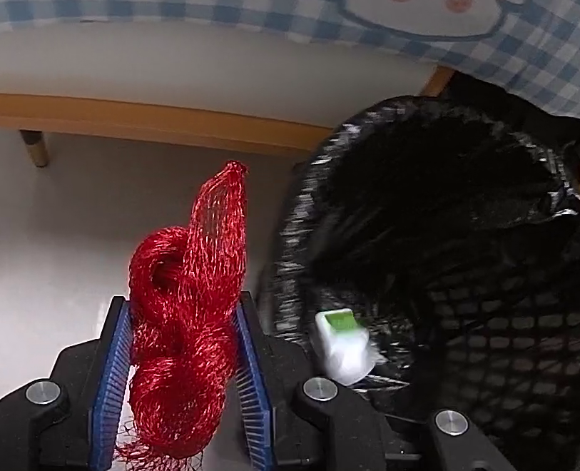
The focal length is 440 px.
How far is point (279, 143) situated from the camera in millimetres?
358

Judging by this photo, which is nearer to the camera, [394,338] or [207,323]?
[207,323]

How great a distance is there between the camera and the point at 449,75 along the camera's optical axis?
31.5 cm

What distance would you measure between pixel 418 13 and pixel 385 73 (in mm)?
85

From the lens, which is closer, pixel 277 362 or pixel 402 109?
pixel 277 362

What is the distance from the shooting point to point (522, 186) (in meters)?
0.313

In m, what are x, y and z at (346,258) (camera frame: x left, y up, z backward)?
(-0.056, -0.023, -0.428)

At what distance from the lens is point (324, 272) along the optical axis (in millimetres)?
454

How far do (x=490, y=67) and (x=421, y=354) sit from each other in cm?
30.5

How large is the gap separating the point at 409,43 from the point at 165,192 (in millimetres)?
335

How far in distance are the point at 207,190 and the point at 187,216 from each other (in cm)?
38.2

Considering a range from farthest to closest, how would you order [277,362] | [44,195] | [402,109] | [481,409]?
[44,195], [481,409], [402,109], [277,362]

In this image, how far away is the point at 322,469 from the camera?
0.222ft

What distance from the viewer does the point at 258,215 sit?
1.660ft

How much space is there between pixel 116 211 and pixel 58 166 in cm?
9.4

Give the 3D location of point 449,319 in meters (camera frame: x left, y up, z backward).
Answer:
(-0.166, -0.085, -0.424)

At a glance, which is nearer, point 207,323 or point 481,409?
point 207,323

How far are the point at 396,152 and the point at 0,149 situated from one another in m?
0.452

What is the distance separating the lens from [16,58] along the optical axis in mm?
264

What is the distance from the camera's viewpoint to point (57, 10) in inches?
7.65

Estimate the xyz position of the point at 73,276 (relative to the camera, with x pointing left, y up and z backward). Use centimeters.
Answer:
(22.6, -4.6, -42.3)

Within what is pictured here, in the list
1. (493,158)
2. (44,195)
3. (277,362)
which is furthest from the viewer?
(44,195)

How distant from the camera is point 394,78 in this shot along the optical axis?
313mm
